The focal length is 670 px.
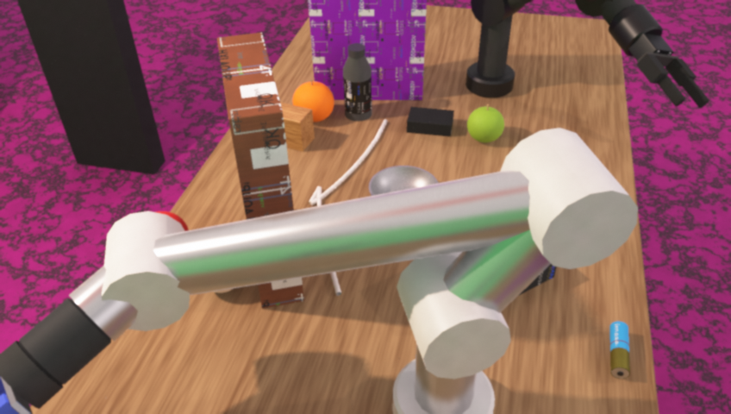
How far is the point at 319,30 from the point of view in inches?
45.97

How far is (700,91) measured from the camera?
105.7 centimetres

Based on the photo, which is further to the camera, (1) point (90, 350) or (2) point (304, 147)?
(2) point (304, 147)

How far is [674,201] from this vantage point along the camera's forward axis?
2152mm

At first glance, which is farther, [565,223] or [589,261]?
[589,261]

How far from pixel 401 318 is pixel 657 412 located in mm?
310

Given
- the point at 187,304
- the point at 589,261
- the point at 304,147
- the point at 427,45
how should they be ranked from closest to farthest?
the point at 589,261, the point at 187,304, the point at 304,147, the point at 427,45

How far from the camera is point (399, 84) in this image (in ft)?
4.037

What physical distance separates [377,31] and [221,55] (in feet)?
1.458

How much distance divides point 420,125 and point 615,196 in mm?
653

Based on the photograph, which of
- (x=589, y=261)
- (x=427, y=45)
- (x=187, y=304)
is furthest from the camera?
(x=427, y=45)

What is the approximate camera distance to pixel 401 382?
28.82 inches

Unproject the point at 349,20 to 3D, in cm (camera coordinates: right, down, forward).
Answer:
(-2.8, -32.2, 115.3)

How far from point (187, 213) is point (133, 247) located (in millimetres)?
360

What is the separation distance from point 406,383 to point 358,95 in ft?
1.917

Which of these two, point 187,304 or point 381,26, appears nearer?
point 187,304

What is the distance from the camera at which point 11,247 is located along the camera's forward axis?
6.693ft

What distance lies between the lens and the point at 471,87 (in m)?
1.256

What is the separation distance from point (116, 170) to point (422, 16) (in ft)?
5.076

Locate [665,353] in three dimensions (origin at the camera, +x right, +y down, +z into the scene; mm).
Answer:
(760, 371, 1696)

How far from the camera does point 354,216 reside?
598 millimetres

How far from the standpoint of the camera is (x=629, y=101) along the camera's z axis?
2.622 metres

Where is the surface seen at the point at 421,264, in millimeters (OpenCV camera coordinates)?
(53, 55, 639)
